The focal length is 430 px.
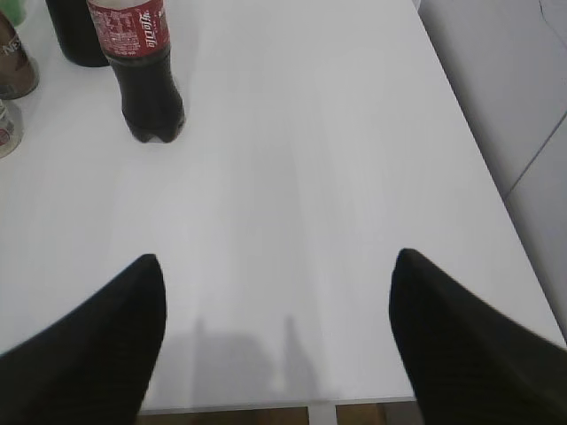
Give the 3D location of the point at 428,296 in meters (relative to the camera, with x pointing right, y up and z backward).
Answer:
(0.032, -0.022, -0.097)

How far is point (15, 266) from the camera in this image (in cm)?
37.4

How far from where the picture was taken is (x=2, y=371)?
2.69 inches

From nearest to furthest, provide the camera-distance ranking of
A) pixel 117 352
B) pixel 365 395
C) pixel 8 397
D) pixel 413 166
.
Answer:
1. pixel 8 397
2. pixel 117 352
3. pixel 365 395
4. pixel 413 166

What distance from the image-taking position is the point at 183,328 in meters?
0.35

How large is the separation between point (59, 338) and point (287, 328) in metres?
0.29

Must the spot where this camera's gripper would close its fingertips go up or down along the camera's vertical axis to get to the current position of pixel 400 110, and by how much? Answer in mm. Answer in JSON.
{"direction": "up", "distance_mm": 130}

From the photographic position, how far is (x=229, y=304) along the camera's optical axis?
36.4 cm

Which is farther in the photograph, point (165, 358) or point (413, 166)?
point (413, 166)

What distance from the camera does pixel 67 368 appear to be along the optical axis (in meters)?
0.07

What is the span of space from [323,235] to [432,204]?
11.9 centimetres

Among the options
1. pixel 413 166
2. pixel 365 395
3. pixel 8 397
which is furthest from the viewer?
pixel 413 166

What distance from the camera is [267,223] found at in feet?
1.36

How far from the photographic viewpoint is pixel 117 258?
0.38m

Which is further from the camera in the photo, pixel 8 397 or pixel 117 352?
pixel 117 352

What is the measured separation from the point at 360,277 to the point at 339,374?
8.5cm

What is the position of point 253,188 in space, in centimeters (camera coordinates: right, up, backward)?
(-3.2, 0.8, -44.2)

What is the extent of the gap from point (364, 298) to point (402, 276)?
273mm

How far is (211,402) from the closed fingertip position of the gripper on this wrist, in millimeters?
239

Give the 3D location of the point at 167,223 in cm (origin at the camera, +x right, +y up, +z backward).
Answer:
(-11.1, -2.6, -41.0)

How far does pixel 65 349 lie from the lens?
0.07 meters

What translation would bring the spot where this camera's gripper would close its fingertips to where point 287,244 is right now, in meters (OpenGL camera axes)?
(0.003, -0.019, -0.280)

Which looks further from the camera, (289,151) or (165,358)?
(289,151)

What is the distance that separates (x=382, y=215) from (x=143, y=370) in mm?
348

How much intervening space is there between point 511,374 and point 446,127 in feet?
1.59

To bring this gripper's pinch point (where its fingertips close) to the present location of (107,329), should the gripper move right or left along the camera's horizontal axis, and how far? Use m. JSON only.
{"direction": "left", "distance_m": 0.033}

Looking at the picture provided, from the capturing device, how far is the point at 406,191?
17.61 inches
